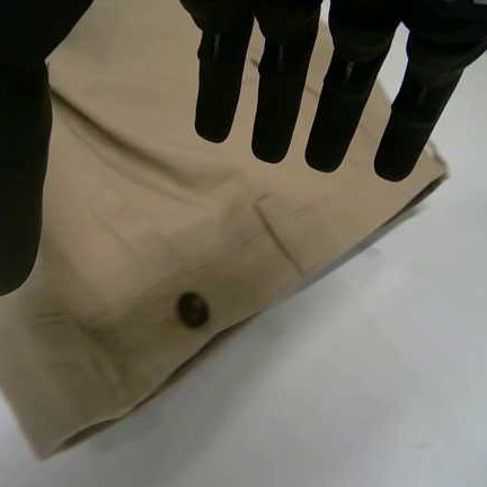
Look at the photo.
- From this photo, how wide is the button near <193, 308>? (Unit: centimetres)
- Probably around 1.8 cm.
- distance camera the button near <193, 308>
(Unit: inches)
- Close to 10.0 in.
